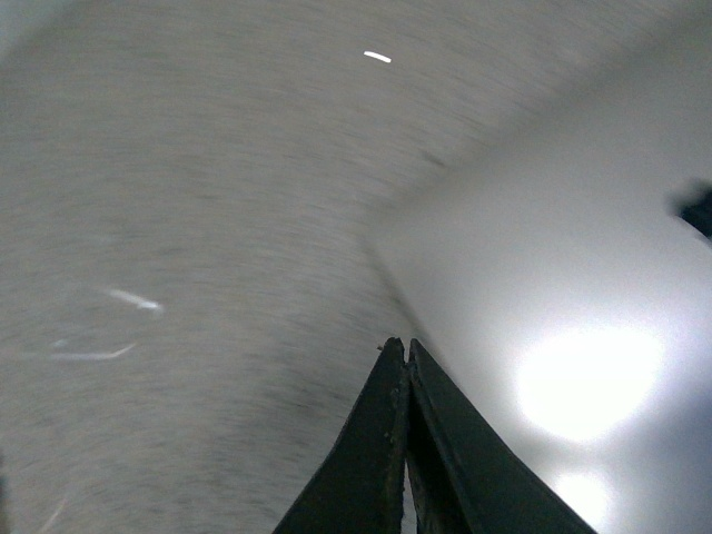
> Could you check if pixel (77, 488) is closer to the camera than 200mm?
no
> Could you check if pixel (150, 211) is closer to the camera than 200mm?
no
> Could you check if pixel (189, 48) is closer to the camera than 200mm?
no
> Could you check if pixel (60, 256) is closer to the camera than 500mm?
yes
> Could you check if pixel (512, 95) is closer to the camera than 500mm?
yes
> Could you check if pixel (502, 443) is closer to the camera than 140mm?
yes
